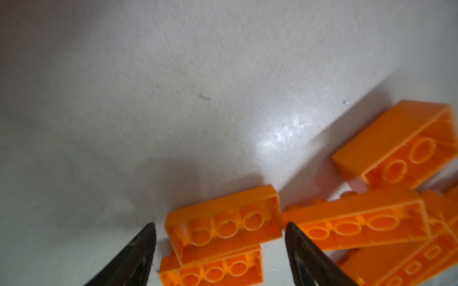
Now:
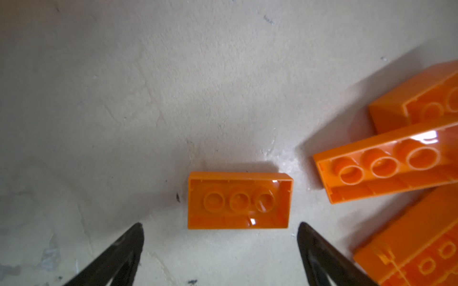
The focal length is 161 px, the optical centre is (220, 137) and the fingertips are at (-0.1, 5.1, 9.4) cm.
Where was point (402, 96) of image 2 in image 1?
[362, 158]
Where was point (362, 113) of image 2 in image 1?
[327, 160]
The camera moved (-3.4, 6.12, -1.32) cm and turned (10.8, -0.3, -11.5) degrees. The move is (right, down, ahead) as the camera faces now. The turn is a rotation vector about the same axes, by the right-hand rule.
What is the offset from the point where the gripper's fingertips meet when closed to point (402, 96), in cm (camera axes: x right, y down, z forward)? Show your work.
In image 1: (362, 158)
Lens distortion: small
With the camera's turn undone = (362, 158) rotated by (-10.8, 0.3, 11.5) degrees = (362, 221)
Shift in y = 221 − 96 = 125 px
Pixels from centre = 221 − 137 = 84 px
Depth = (focal length × move down − pixels from centre × move ahead) ÷ shift = (161 × 6.12 − 84 × (-1.32)) ÷ 125 = (985.32 − (-110.88)) ÷ 125 = 1096.2 ÷ 125 = 8.8 cm
Right of the camera ≈ 10.0 cm
Down from the camera ≈ -2.1 cm
Offset = (right, down, depth) − fingertips = (10.0, -2.1, 8.8) − (-0.1, 5.1, 9.4) = (10.1, -7.2, -0.6) cm
Between the fingers? no
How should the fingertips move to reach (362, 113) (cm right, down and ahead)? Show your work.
In image 1: (327, 160)
Lens distortion: small
With the camera's turn undone = (327, 160) rotated by (-10.8, 0.3, 11.5) degrees = (324, 215)
Shift in y = 215 − 113 = 102 px
Pixels from centre = 215 − 137 = 78 px
Depth = (focal length × move down − pixels from centre × move ahead) ÷ shift = (161 × 6.12 − 78 × (-1.32)) ÷ 102 = (985.32 − (-102.96)) ÷ 102 = 1088.28 ÷ 102 = 10.7 cm
Right of the camera = (x − centre x) × depth ÷ focal length = (362 − 220) × 10.7 ÷ 161 = 9.4 cm
Down from the camera = (y − centre y) × depth ÷ focal length = (113 − 137) × 10.7 ÷ 161 = -1.6 cm
Offset = (right, down, depth) − fingertips = (9.4, -1.6, 10.7) − (-0.1, 5.1, 9.4) = (9.5, -6.7, 1.3) cm
Between the fingers? no
